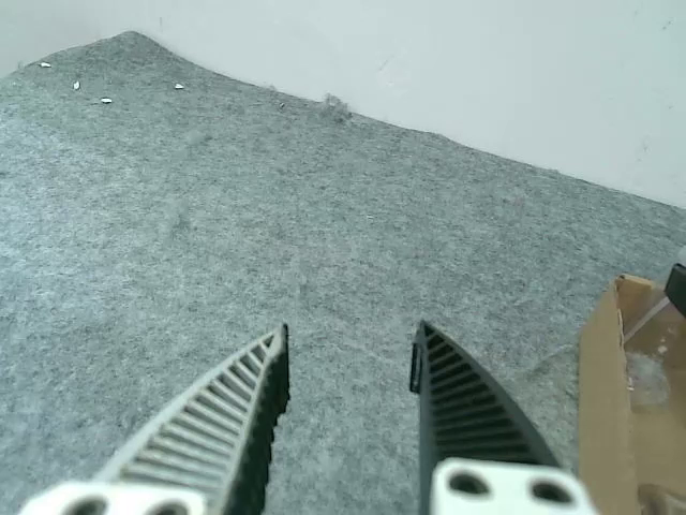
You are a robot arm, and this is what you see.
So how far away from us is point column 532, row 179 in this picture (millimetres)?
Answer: Approximately 425 millimetres.
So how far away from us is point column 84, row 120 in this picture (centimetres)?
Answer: Approximately 41.3 centimetres.
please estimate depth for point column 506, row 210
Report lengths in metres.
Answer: Approximately 0.388 metres.
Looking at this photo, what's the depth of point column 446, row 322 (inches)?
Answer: Approximately 11.8 inches.
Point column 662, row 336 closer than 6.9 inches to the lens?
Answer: No.
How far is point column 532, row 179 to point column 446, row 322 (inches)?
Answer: Approximately 7.7 inches.
